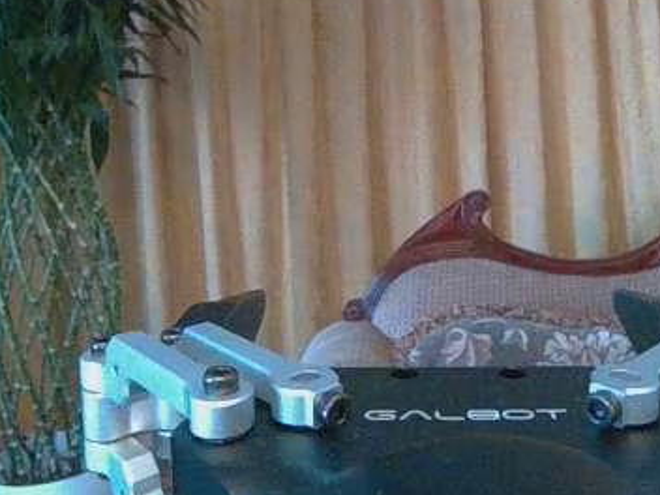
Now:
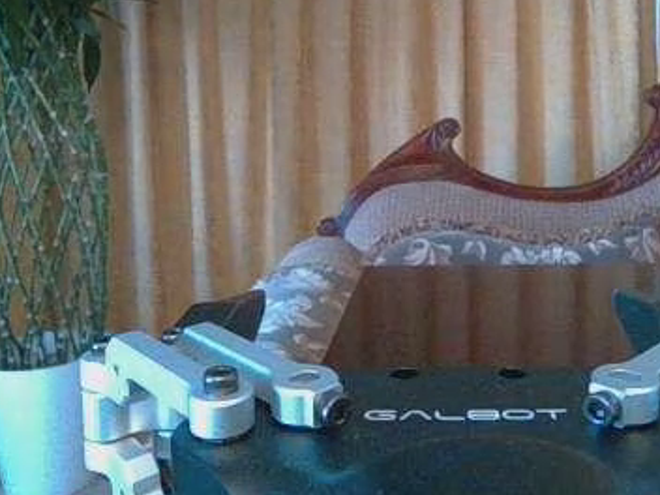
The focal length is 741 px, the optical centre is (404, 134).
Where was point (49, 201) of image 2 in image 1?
[58, 293]
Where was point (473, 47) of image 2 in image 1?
[495, 107]
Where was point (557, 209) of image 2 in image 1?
[597, 283]
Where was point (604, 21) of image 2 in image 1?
[631, 75]
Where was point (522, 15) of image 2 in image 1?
[544, 72]
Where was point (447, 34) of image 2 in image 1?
[467, 94]
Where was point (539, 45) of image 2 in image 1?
[563, 102]
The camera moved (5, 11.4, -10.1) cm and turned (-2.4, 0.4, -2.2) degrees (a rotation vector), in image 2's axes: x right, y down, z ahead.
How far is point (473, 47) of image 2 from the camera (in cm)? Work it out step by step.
Same point in image 1: (495, 107)
Lens distortion: small
With the camera's turn undone = (495, 107) rotated by (2.4, -0.4, 2.2) degrees = (492, 79)
Shift in y = 79 − 47 = 32 px
Pixels from centre = 79 − 134 = -55 px
Depth = (focal length × move down − pixels from centre × move ahead) ÷ shift = (741 × 11.4 − (-55) × (-10.1)) ÷ 32 = (8447.4 − 555.5) ÷ 32 = 7891.9 ÷ 32 = 246.6 cm
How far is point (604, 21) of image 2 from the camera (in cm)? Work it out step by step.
Same point in image 1: (631, 75)
Lens distortion: small
With the camera's turn undone = (631, 75) rotated by (2.4, -0.4, 2.2) degrees = (629, 53)
Shift in y = 53 − 21 = 32 px
Pixels from centre = 53 − 134 = -81 px
Depth = (focal length × move down − pixels from centre × move ahead) ÷ shift = (741 × 11.4 − (-81) × (-10.1)) ÷ 32 = (8447.4 − 818.1) ÷ 32 = 7629.3 ÷ 32 = 238.4 cm
